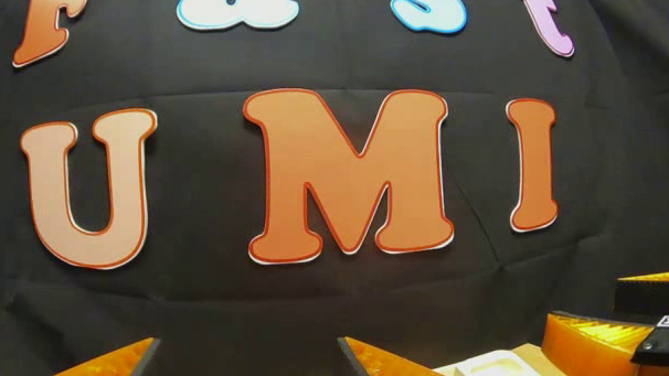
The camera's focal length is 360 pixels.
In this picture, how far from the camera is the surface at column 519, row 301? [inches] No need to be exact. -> 29
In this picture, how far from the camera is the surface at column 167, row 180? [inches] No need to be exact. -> 21
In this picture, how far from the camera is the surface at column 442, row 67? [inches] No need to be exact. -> 26
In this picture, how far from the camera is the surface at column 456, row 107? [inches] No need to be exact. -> 27
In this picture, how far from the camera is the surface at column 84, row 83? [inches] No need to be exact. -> 20
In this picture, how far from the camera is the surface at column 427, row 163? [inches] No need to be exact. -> 25
